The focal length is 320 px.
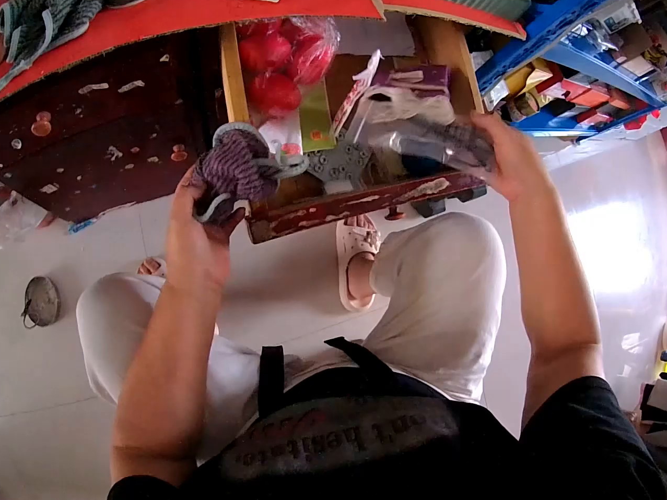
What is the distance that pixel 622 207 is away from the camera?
1.21m

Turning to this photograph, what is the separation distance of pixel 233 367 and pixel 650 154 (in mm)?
2743

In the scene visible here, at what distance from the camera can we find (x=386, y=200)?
1.200ft

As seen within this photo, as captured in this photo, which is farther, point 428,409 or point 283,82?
point 283,82

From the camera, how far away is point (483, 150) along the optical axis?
305mm

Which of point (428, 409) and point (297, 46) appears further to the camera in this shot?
point (297, 46)

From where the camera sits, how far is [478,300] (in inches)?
14.90

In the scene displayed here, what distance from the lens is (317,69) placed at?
0.33 meters

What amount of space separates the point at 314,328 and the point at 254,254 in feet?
0.75

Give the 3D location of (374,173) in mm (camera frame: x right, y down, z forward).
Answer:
(58, -111, 452)

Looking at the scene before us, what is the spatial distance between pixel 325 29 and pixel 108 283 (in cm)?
39.3

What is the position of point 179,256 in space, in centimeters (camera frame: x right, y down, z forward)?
(-14.2, 0.5, 27.2)

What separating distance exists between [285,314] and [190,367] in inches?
19.03

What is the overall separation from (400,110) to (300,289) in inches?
21.26

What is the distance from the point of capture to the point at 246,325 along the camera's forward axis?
0.71m

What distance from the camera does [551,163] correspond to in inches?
48.08

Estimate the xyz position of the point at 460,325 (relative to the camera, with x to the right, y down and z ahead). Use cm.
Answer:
(16.3, 9.7, 38.5)

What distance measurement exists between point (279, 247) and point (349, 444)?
590 millimetres

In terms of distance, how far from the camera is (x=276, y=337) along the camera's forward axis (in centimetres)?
72.6

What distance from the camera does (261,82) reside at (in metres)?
0.33
